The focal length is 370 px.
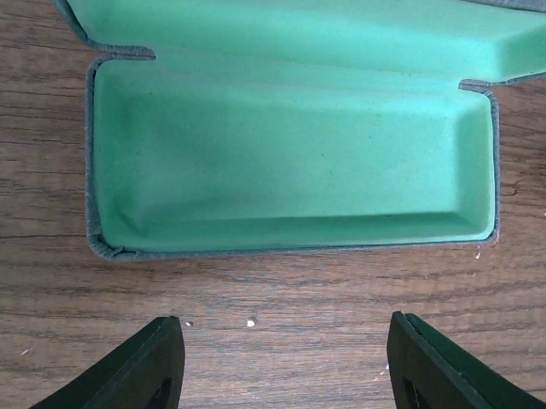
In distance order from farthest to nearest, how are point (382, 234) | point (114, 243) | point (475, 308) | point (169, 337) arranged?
1. point (475, 308)
2. point (382, 234)
3. point (114, 243)
4. point (169, 337)

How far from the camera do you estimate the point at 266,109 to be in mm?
146

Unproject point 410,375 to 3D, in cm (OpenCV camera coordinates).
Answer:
(3.0, 3.7, 7.9)

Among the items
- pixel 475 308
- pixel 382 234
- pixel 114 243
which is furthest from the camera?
pixel 475 308

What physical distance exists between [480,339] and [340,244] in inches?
3.91

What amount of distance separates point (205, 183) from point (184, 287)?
4.0 cm

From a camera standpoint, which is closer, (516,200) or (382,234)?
(382,234)

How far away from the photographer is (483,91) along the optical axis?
0.15m

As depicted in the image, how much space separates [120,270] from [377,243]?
9.7 cm

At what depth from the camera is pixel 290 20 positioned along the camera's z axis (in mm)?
105

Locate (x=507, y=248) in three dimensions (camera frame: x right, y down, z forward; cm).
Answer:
(11.8, 2.2, 18.0)

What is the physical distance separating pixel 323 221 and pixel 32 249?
10.7 centimetres

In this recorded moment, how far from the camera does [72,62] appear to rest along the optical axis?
13.0 cm

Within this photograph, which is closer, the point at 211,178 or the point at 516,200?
the point at 211,178

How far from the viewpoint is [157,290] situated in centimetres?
13.9

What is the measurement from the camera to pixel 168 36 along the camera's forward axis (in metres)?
0.11

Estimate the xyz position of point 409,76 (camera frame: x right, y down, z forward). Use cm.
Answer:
(5.5, -5.1, 14.5)

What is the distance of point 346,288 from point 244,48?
0.10 m

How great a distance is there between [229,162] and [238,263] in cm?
4.0

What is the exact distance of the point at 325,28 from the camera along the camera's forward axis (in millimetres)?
111

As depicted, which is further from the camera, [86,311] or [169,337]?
[86,311]

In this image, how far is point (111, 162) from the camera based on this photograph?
0.416 feet

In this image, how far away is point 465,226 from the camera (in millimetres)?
160
